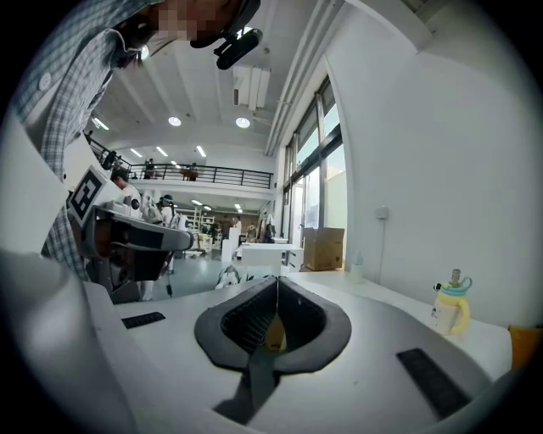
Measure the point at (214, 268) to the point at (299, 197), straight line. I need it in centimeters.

About 282.4 centimeters.

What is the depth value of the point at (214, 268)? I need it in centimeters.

About 271.1 centimeters.

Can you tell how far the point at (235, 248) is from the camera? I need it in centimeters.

About 408.4 centimeters.

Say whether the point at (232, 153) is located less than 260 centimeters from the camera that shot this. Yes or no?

No.

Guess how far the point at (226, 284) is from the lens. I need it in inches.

About 54.1 inches.

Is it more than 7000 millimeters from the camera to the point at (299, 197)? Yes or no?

No.

